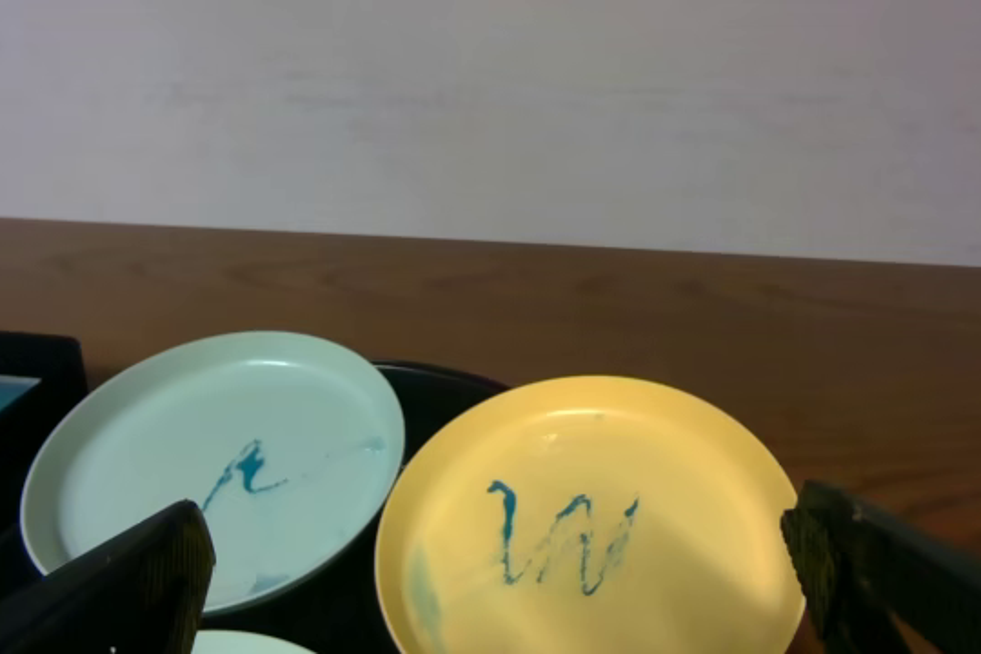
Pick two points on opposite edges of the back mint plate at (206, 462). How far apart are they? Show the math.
True size ≈ 17.8 cm
Edges: (61, 423), (381, 507)
Size in pixels = sqrt((381 - 61)^2 + (507 - 423)^2) = 331 px
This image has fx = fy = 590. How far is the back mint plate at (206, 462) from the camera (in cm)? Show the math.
Distance = focal length * true size / size in pixels = 590 * 17.8 / 331 = 31.7 cm
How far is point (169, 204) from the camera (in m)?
0.649
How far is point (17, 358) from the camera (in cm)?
39.0
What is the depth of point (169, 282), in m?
0.550
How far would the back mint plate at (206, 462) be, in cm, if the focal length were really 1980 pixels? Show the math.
Distance = focal length * true size / size in pixels = 1980 * 17.8 / 331 = 106.5 cm
